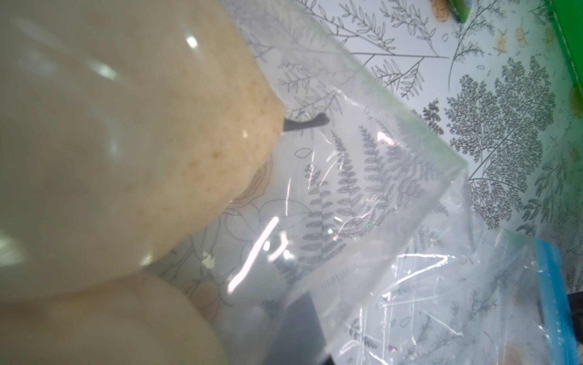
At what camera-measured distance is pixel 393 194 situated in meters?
0.122

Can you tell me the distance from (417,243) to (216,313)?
0.117 metres

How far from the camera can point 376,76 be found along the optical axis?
0.401 ft

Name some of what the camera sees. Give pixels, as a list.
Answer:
- pale pear (126,142)

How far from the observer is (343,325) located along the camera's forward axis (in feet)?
0.350

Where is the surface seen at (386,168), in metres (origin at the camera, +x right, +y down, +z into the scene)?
(0.054, -0.007, 0.121)

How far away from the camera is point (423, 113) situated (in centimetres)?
13.3

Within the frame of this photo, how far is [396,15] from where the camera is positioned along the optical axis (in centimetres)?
12.9

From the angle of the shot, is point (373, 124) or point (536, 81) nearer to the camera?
point (373, 124)

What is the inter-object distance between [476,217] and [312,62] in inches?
5.88

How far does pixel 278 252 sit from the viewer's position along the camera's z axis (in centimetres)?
9.7

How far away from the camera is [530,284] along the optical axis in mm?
161

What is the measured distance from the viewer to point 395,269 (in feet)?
0.393

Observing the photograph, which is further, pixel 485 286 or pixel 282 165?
pixel 485 286

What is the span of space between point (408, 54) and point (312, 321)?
0.496ft

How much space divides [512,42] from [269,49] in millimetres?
208

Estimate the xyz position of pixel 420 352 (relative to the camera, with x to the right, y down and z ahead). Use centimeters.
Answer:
(7.5, 9.6, 12.2)

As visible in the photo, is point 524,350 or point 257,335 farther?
point 524,350
